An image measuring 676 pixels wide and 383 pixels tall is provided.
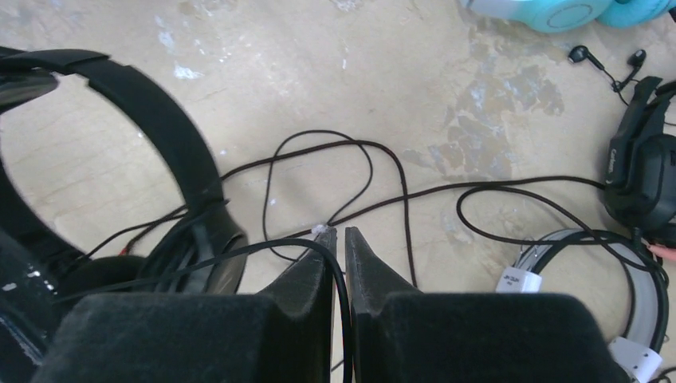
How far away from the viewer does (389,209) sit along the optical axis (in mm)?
362

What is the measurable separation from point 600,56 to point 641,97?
58mm

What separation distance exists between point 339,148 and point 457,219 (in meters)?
0.143

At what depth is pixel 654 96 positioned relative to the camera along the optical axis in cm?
33.6

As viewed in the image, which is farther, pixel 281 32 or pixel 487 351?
pixel 281 32

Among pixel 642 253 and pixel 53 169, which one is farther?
pixel 53 169

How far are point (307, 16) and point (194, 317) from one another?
14.30 inches

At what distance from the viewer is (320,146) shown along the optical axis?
35.2cm

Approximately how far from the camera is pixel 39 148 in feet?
1.157

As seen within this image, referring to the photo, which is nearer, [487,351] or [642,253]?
[487,351]

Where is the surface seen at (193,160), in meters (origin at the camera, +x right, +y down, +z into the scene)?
(-0.069, -0.017, 0.158)

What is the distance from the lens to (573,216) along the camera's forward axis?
0.330 meters

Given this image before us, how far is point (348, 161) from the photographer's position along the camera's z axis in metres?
0.356

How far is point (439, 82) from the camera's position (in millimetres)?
349

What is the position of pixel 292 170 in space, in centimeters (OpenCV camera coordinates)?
(-5.3, -2.8, 35.7)

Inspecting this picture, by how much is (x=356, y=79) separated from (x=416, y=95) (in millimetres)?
62

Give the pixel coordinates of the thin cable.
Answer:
(265, 209)

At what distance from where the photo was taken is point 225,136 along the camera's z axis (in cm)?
35.3
